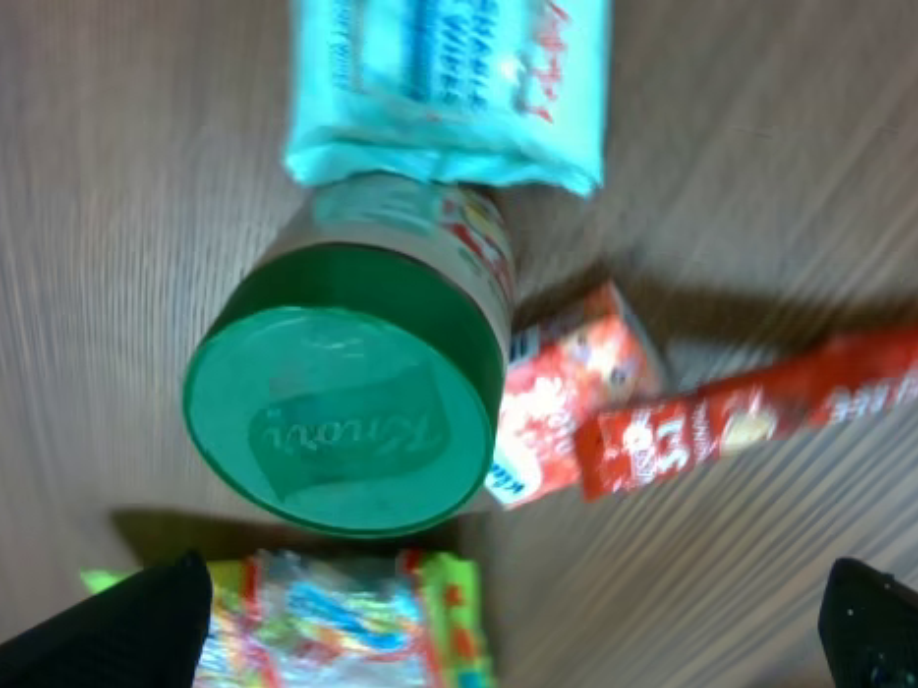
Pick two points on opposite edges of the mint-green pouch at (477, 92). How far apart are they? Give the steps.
Real size ≈ 7.2 cm
Edges: (294, 85), (606, 98)
Size in the image = √((606 - 294)² + (98 - 85)²) = 312 px
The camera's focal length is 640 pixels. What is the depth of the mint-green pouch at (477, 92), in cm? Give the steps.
Distance = focal length · real size / size in the image = 640 · 7.2 / 312 = 14.8 cm
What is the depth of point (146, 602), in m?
0.078
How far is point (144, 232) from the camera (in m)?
0.203
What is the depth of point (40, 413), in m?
0.254
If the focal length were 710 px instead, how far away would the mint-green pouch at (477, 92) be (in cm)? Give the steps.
Distance = focal length · real size / size in the image = 710 · 7.2 / 312 = 16.4 cm
